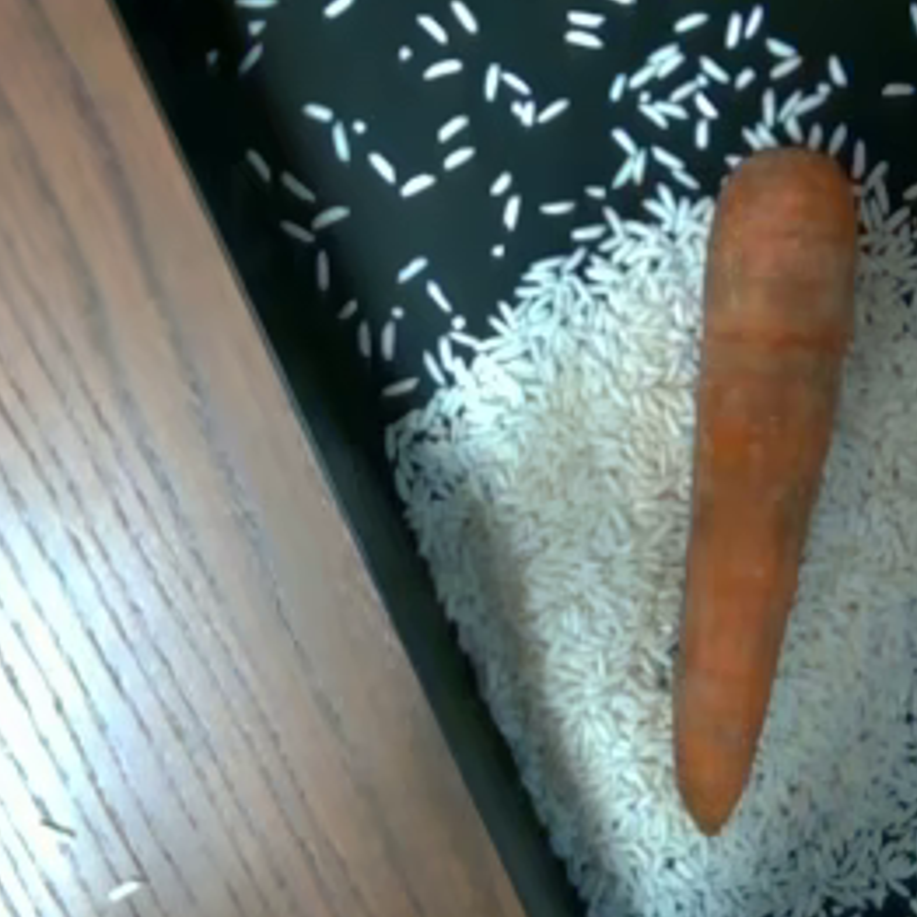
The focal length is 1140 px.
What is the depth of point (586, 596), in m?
0.228
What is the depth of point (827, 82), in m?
0.222
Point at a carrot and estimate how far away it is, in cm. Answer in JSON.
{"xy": [785, 232], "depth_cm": 20.0}
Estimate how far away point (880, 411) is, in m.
0.232
